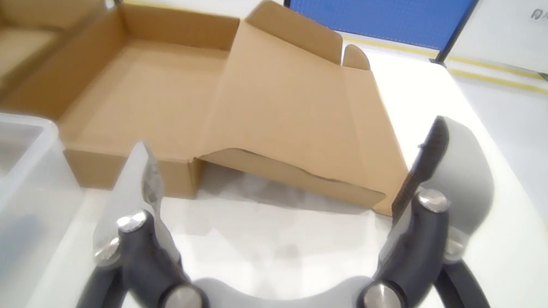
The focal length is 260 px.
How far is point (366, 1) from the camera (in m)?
2.17
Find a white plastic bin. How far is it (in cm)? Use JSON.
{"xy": [3, 256], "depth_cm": 16.8}
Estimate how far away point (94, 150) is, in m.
0.23
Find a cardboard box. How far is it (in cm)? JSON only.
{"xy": [261, 95], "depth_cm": 34.2}
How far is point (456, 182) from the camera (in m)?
0.07
